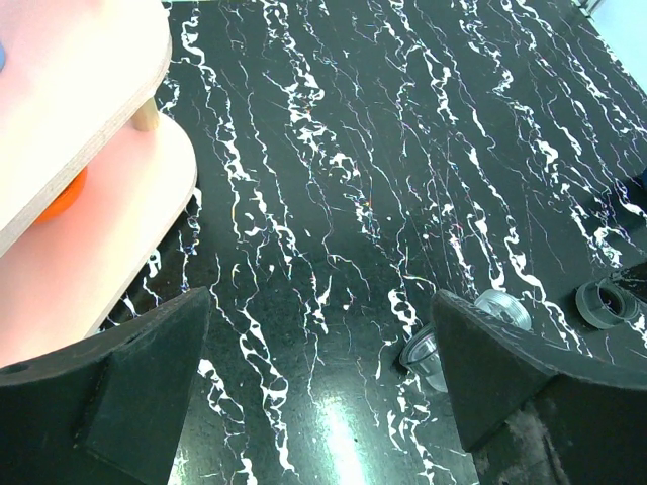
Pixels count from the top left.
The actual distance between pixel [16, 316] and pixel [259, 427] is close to 236 mm.
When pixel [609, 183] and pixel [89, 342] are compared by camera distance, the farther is pixel [609, 183].
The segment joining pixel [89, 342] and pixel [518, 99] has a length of 677 mm.
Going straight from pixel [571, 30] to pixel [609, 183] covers 339 mm.
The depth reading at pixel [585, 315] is 463 mm.
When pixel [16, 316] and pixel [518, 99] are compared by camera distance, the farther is pixel [518, 99].
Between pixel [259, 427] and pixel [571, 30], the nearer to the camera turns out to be pixel [259, 427].
